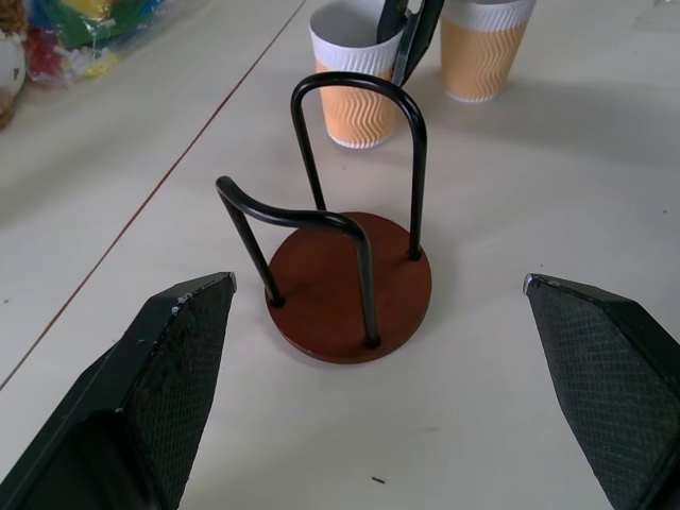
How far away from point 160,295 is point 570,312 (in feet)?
0.26

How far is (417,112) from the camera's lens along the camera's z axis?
0.17 meters

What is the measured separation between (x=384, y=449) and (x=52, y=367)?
202 mm

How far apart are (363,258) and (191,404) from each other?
0.10 metres

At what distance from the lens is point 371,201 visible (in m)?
0.29

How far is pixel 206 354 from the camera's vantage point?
82 millimetres

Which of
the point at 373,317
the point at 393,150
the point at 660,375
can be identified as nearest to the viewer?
the point at 660,375

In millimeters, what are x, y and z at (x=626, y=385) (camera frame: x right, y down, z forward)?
(47, 21, 68)

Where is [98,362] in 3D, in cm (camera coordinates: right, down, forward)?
(-3.8, 1.7, 6.6)

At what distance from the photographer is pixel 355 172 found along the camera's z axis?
0.31 meters

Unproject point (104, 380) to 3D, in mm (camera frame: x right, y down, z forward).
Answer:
(-34, 18, 60)

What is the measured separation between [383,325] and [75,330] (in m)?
0.19

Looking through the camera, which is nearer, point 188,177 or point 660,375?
point 660,375

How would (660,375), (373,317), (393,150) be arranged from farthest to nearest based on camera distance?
(393,150) → (373,317) → (660,375)

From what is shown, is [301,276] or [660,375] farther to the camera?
[301,276]

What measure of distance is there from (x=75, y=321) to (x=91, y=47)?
0.964 feet

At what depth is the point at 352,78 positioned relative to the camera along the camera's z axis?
17.6 cm

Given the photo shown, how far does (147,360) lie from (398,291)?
19.2cm

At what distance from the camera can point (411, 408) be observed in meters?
0.22

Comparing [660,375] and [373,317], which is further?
[373,317]

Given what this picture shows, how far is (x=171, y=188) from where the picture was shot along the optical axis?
31.8cm

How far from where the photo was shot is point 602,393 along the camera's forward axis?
7.4 centimetres

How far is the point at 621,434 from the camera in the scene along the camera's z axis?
0.07 metres
